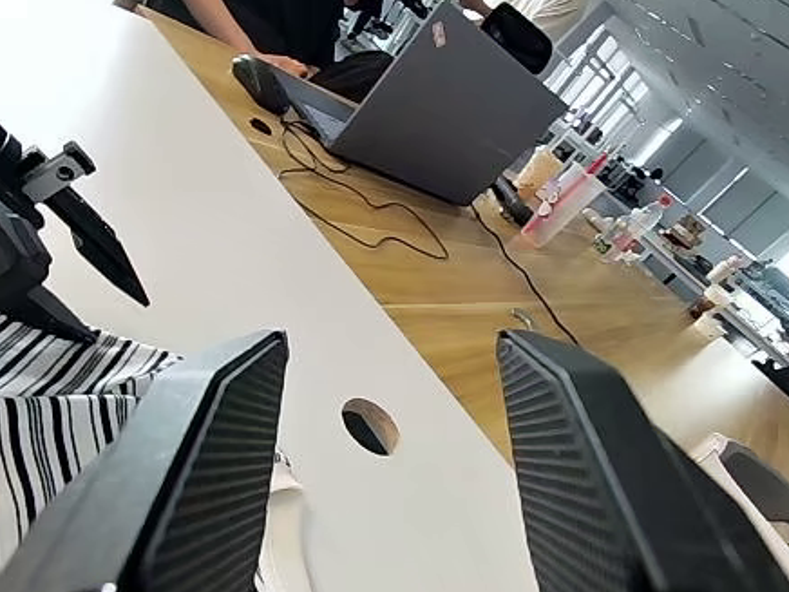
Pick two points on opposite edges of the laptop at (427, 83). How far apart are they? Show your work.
Real size: about 22.6 cm
Opposite edges: (357, 163), (477, 28)
Apparent size = sqrt((477 - 357)^2 + (163 - 28)^2) = 181 px
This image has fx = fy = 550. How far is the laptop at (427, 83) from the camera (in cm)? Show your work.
Distance = focal length * real size / apparent size = 550 * 22.6 / 181 = 68.7 cm
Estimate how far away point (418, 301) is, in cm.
57.5
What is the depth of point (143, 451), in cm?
6.3
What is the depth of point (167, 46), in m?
0.684
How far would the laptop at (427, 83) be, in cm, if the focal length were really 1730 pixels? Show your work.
Distance = focal length * real size / apparent size = 1730 * 22.6 / 181 = 216.0 cm
